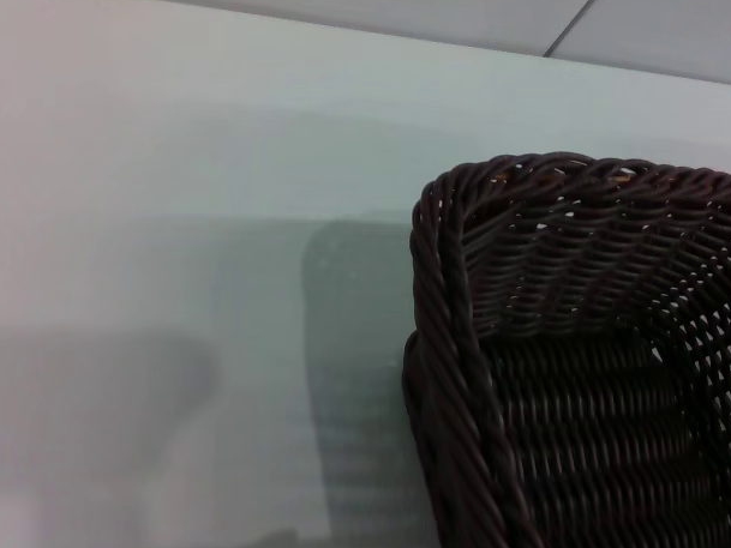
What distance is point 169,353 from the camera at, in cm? 27.3 centimetres
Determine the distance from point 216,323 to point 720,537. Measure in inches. 9.2 inches
